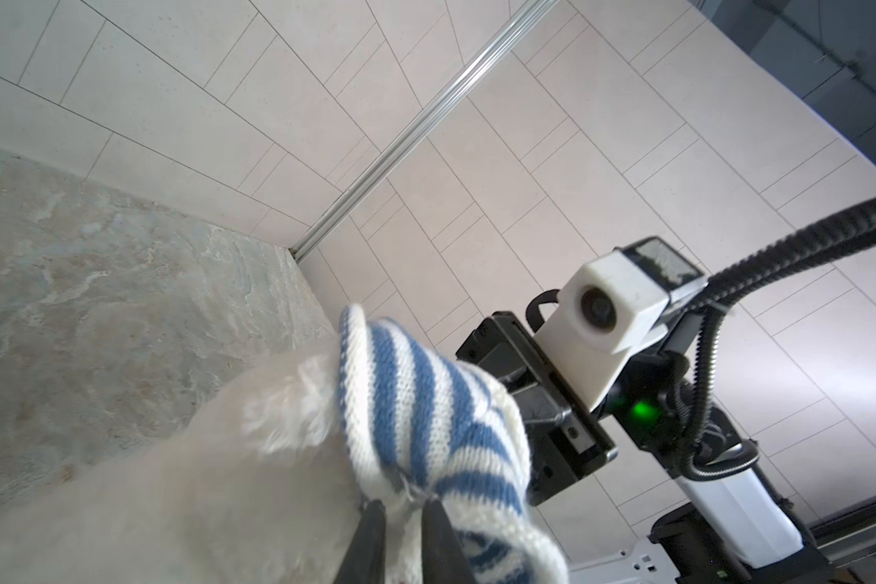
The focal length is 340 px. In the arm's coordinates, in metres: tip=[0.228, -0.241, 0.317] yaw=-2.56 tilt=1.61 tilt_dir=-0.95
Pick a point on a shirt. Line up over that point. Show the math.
Shirt: at (433, 413)
Going straight down, the gripper lands at: (399, 517)
Gap right in the picture ≈ -0.011 m (measured parallel to the ground, though from here the point appears right of the landing spot)
Gap up in the picture ≈ 0.013 m
Picture right, in the arm's axes = (cos(yaw), sin(yaw)) = (cos(-2.56), sin(-2.56)) = (-0.836, -0.549)
Picture up, in the arm's axes = (-sin(yaw), cos(yaw)) = (0.549, -0.836)
Move = gap right * picture right + gap up * picture up = -0.011 * (-0.836, -0.549) + 0.013 * (0.549, -0.836) = (0.016, -0.005) m
Goal = tip + move = (0.228, -0.241) + (0.016, -0.005) = (0.244, -0.246) m
Length of the move = sqrt(0.016^2 + (-0.005)^2) = 0.017 m
Lined up before moving (within 0.02 m)? 0.017 < 0.02, so yes
